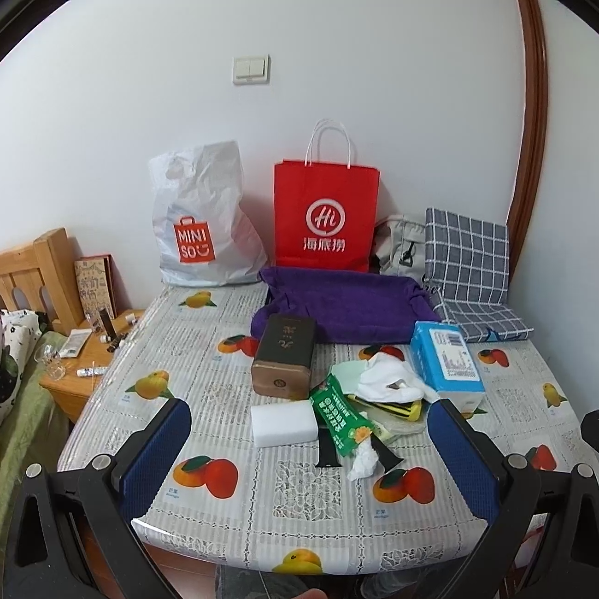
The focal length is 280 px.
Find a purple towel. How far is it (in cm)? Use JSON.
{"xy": [351, 306], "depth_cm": 59.6}
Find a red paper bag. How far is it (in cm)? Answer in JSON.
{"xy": [323, 202], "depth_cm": 58.0}
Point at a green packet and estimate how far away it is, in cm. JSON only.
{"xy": [349, 427], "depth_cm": 32.8}
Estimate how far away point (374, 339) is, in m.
0.49
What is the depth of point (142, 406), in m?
0.36
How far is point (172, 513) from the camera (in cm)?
24.4
